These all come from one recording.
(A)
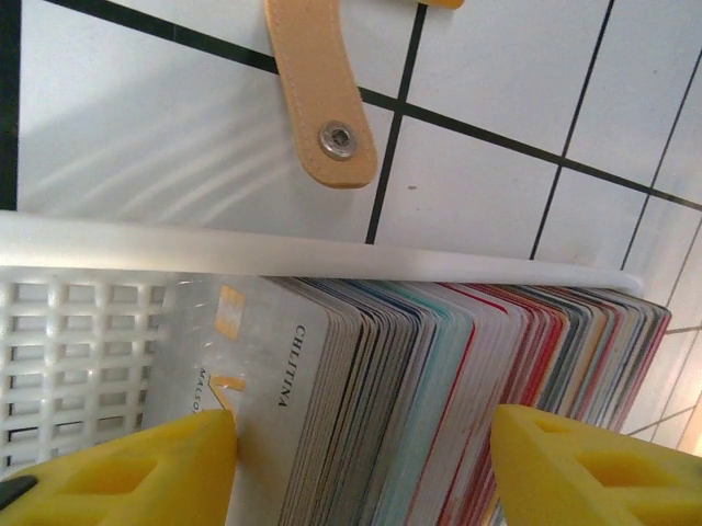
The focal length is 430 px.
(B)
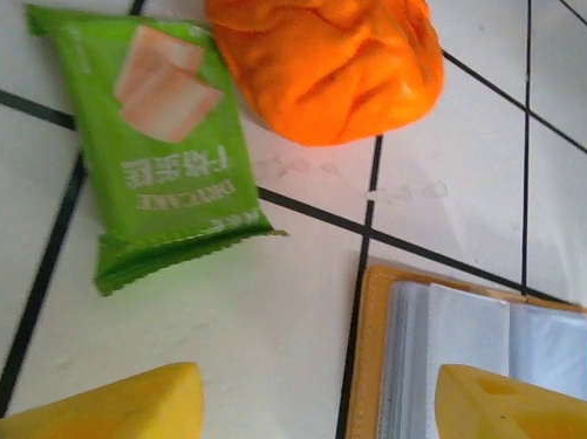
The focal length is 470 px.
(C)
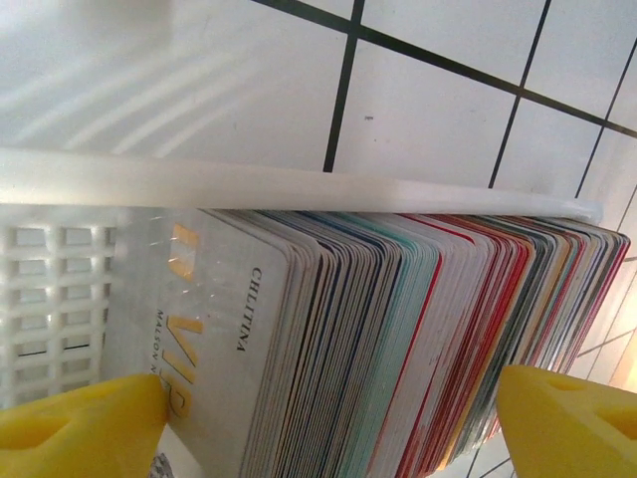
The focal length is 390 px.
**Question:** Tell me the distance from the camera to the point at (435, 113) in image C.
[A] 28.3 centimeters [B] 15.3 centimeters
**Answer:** B

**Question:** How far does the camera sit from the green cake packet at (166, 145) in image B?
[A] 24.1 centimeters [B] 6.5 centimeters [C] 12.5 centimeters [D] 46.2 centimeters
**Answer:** C

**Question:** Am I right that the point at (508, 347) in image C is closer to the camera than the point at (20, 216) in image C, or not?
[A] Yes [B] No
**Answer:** B

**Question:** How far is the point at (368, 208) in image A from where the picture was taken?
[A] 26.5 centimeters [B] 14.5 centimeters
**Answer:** B

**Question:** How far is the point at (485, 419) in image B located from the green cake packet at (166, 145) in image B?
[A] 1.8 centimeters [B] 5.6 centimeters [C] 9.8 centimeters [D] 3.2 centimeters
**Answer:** C

